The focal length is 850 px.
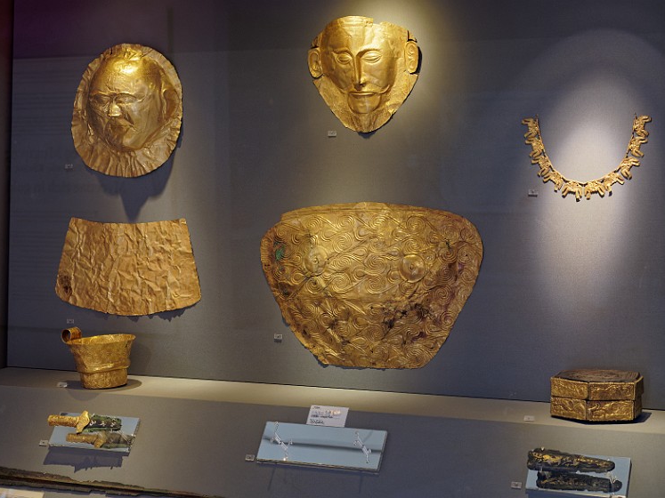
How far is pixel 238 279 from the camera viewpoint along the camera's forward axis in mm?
4153

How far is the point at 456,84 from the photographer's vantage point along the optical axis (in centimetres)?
380

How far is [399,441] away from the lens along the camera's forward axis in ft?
11.3

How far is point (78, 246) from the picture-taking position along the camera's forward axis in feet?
14.5

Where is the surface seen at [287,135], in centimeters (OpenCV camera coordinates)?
(-21, -55, 406)

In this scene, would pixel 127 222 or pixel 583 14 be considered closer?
pixel 583 14

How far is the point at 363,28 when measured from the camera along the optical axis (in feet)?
12.6

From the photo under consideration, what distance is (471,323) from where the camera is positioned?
12.5 feet

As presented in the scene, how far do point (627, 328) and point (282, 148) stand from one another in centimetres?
177

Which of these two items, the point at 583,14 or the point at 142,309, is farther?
the point at 142,309

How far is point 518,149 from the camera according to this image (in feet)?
12.2

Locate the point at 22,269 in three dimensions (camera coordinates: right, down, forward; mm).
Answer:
(-1669, 108, 4557)

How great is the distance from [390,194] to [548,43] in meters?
0.96

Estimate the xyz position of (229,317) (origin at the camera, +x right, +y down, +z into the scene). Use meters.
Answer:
(-0.51, 0.34, 4.18)

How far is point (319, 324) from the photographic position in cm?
400

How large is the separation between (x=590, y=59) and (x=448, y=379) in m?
1.54

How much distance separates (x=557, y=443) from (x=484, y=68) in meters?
1.64

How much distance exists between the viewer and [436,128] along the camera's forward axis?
151 inches

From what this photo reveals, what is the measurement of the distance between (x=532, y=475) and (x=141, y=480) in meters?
1.65

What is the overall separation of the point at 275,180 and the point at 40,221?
4.50ft
